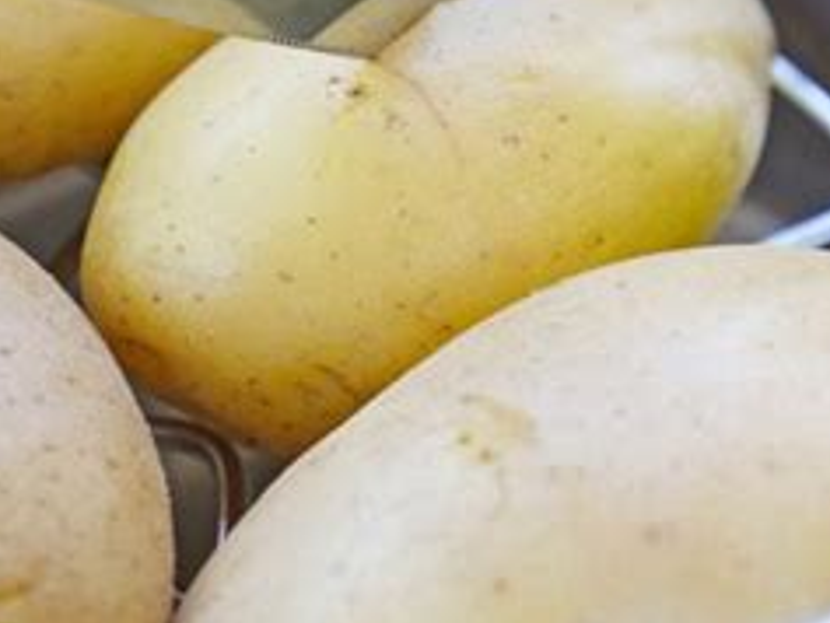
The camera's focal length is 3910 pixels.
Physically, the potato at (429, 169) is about 88 mm in length.
